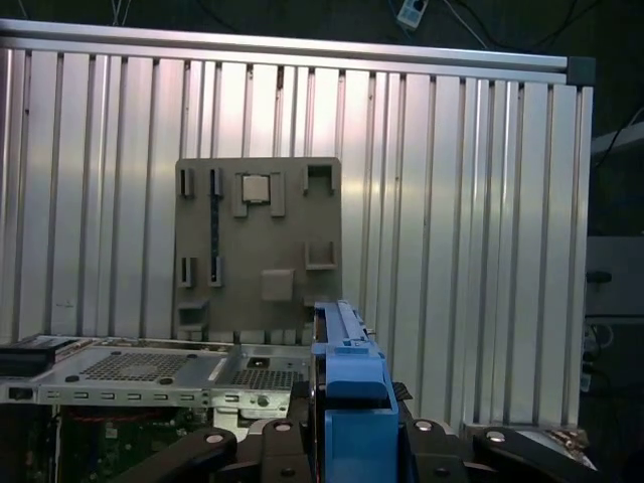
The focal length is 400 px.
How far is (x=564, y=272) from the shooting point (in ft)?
1.728

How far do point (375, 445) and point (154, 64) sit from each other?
0.543 m

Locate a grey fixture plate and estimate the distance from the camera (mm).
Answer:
(256, 242), 503 mm

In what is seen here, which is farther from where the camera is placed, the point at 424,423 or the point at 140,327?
the point at 140,327

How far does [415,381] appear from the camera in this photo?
1.698 feet

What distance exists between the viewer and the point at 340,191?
0.510 meters

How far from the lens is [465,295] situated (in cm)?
52.1

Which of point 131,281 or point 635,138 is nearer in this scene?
point 131,281

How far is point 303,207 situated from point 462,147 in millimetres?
225

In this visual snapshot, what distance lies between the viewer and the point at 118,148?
505mm

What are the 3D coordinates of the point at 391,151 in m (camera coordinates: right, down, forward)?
(0.093, -0.125, 0.520)

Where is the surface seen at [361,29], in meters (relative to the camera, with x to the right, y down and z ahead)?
(0.142, -0.747, 1.359)

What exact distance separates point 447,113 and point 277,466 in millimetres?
518

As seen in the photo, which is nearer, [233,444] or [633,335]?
[233,444]

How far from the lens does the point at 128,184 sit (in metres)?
0.504

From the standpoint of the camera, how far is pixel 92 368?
0.377 metres

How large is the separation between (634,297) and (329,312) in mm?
1105

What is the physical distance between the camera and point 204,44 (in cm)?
51.1
